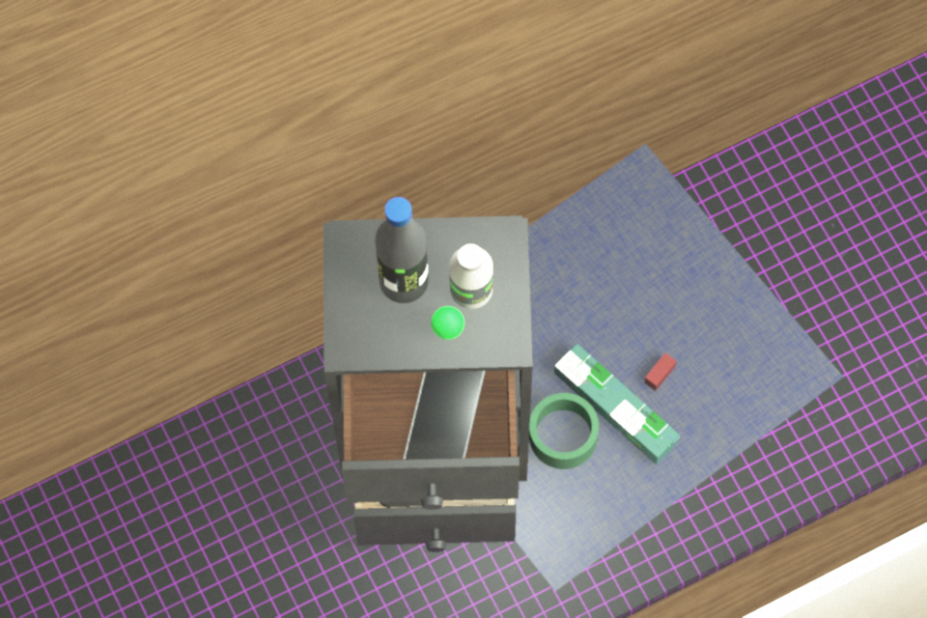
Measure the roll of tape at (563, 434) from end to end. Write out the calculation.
Real size ≈ 10.3 cm
Edges: (563, 393), (563, 468)
Apparent size = 468 - 393 = 75 px
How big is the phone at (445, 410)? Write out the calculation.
Real size ≈ 11.4 cm
Edges: (434, 458), (454, 372)
Apparent size = √((454 - 434)² + (458 - 372)²) = 88 px
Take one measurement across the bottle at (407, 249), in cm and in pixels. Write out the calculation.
Real size ≈ 5.8 cm
Edges: (377, 252), (426, 248)
Apparent size = √((426 - 377)² + (252 - 248)²) = 49 px
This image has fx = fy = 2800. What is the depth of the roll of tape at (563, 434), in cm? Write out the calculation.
Depth = focal length · real size / apparent size = 2800 · 10.3 / 75 = 384.5 cm
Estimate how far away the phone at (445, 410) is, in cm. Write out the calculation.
Depth = focal length · real size / apparent size = 2800 · 11.4 / 88 = 362.7 cm
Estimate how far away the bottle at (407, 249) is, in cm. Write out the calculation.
Depth = focal length · real size / apparent size = 2800 · 5.8 / 49 = 331.4 cm
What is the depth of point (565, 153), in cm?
470.2
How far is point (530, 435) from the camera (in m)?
3.81
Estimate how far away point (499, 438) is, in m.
3.51
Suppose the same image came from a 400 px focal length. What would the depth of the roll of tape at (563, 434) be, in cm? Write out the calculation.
Depth = focal length · real size / apparent size = 400 · 10.3 / 75 = 54.9 cm
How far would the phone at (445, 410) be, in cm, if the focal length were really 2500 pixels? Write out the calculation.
Depth = focal length · real size / apparent size = 2500 · 11.4 / 88 = 323.9 cm
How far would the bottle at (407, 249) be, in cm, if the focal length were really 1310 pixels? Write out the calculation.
Depth = focal length · real size / apparent size = 1310 · 5.8 / 49 = 155.1 cm
